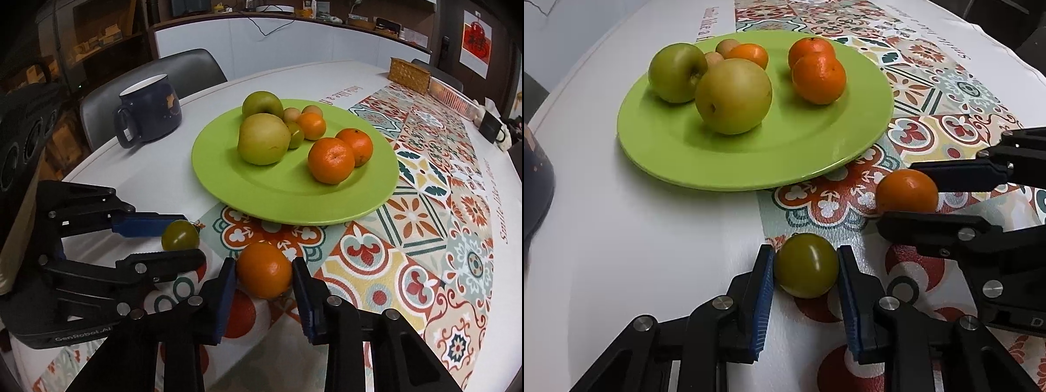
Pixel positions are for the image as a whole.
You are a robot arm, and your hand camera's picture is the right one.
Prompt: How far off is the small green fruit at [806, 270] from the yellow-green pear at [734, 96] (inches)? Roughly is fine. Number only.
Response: 4

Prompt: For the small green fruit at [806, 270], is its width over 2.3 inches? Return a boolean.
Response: false

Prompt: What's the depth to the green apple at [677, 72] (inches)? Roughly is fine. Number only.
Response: 7

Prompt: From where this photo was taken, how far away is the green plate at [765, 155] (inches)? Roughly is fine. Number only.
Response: 6

